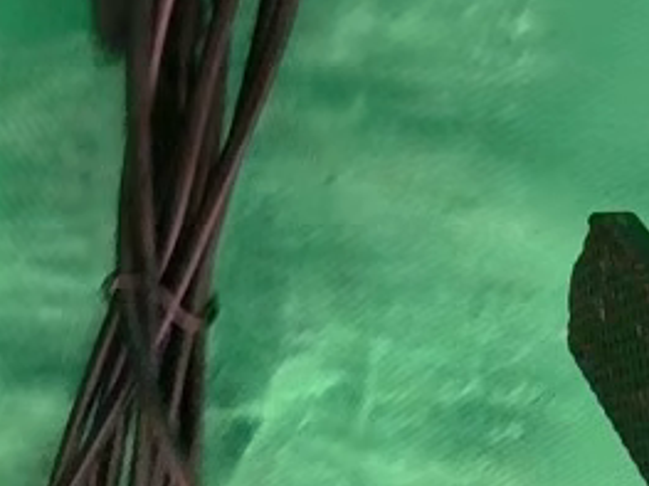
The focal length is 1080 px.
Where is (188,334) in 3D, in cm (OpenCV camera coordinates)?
(-2.2, 1.4, 17.0)

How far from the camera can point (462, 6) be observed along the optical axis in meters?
0.17

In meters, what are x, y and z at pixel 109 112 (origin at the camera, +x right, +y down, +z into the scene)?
(-0.033, -0.020, 0.162)

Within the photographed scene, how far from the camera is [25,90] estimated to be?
6.20 inches

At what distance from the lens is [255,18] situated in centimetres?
16.0

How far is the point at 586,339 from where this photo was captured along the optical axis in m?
0.15

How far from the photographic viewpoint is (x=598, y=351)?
15.1 centimetres

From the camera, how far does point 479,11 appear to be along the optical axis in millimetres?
170

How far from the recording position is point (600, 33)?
6.96 inches

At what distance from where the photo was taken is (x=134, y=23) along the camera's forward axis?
15.3 centimetres

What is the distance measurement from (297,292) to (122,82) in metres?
0.04

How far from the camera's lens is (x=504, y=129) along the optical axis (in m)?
0.18

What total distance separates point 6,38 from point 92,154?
0.02 metres

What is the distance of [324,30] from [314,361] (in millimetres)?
54

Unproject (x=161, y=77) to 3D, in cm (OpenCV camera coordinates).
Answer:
(-2.5, -2.5, 15.8)
